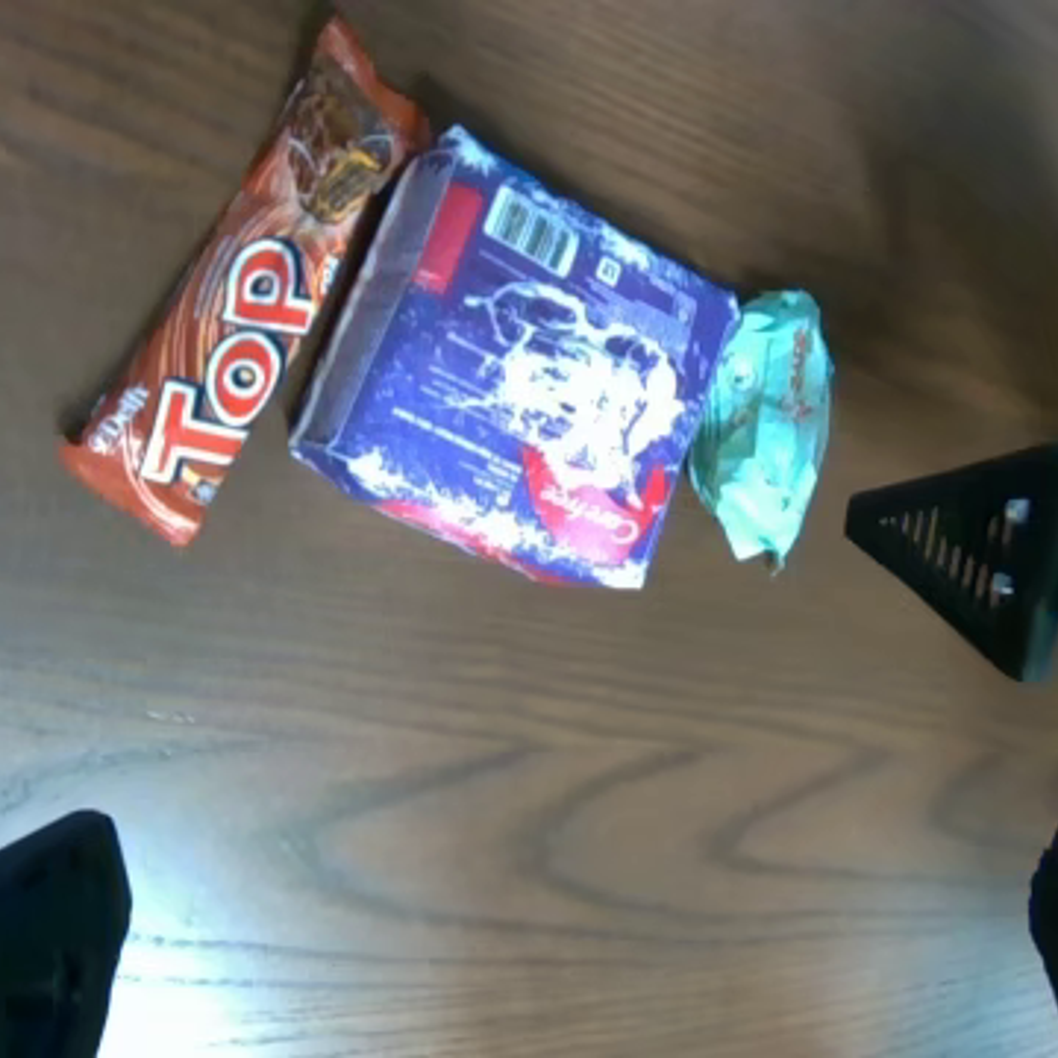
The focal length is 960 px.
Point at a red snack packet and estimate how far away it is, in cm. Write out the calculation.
Pixel: (154, 445)
Edge pixels: (120, 504), (381, 85)
Apparent size = sqrt((381 - 120)**2 + (504 - 85)**2) = 494 px
Actual size ~ 16.8 cm
Depth = focal length * actual size / apparent size = 960 * 16.8 / 494 = 32.6 cm
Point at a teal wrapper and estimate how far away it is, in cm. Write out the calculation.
Pixel: (756, 454)
Edge pixels: (729, 540), (810, 294)
Apparent size = sqrt((810 - 729)**2 + (540 - 294)**2) = 259 px
Actual size ~ 10.8 cm
Depth = focal length * actual size / apparent size = 960 * 10.8 / 259 = 40.0 cm
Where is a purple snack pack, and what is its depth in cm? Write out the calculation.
Pixel: (506, 395)
Edge pixels: (354, 290), (690, 439)
Apparent size = sqrt((690 - 354)**2 + (439 - 290)**2) = 368 px
Actual size ~ 12.8 cm
Depth = focal length * actual size / apparent size = 960 * 12.8 / 368 = 33.4 cm
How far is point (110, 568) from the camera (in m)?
0.317
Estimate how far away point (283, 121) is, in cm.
33.0
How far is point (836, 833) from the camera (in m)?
0.468
